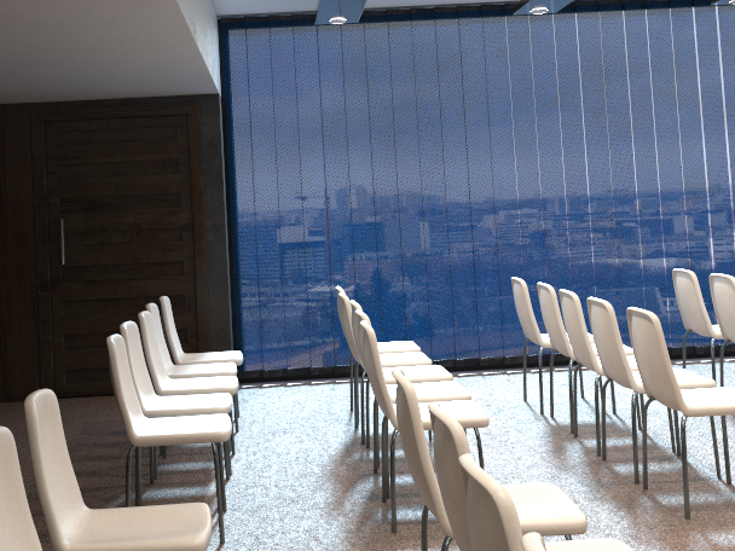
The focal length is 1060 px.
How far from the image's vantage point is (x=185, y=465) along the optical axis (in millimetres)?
6244

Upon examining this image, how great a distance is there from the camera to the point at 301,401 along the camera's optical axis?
8.17m

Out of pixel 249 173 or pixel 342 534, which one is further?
pixel 249 173

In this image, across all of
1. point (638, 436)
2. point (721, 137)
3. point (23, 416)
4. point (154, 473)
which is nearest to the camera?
point (154, 473)

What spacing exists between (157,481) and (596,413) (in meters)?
2.44

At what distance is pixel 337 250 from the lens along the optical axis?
9.08 m

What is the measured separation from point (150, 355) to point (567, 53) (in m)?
4.96

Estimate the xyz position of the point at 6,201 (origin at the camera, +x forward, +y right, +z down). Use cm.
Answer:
(858, -298, -61)

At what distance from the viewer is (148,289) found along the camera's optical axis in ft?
28.7

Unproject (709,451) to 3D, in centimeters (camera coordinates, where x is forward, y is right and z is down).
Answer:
(613, 186, 95)

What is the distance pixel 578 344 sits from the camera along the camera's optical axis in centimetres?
622

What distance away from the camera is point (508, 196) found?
9.19m

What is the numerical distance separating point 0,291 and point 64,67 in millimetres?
2628

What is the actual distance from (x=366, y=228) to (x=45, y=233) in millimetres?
2699

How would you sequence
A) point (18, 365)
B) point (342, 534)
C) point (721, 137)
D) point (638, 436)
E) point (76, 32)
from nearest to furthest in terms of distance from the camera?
point (342, 534)
point (76, 32)
point (638, 436)
point (18, 365)
point (721, 137)

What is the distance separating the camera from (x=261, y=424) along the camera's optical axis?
7357 millimetres

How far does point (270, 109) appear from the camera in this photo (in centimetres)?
898

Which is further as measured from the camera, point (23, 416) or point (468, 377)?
point (468, 377)

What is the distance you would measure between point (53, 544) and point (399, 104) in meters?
6.41

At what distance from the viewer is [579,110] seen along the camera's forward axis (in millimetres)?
9219

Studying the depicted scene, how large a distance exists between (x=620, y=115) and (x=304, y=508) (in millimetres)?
5299

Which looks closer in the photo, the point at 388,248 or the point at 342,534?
the point at 342,534

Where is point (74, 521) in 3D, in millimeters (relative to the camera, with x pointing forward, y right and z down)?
(3450, -940, 782)
